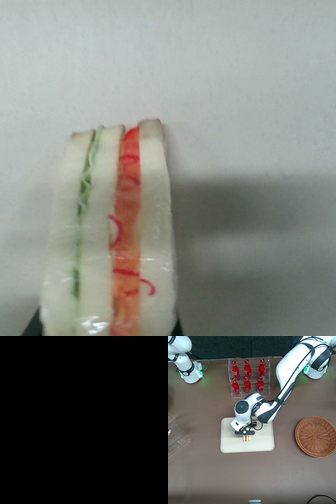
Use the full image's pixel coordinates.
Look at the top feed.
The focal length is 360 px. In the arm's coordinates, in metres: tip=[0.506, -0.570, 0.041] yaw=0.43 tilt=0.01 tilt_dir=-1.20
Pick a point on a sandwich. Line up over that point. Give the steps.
Sandwich: at (111, 286)
Where the gripper would land: (109, 321)
Offset right in the image: about 0.003 m
Offset up in the image: about 0.029 m
Image right, in the arm's axes = (cos(yaw), sin(yaw)) = (cos(0.43), sin(0.43)) = (0.909, 0.417)
Image up, in the arm's axes = (-sin(yaw), cos(yaw)) = (-0.417, 0.909)
Move = offset right * image right + offset up * image up = 0.003 * (0.909, 0.417) + 0.029 * (-0.417, 0.909) = (-0.009, 0.028) m
Target = tip + move = (0.506, -0.570) + (-0.009, 0.028) = (0.497, -0.542) m
Length of the move = sqrt((-0.009)^2 + 0.028^2) = 0.029 m
Lined up before moving (within 0.02 m)? 0.029 >= 0.02, so no
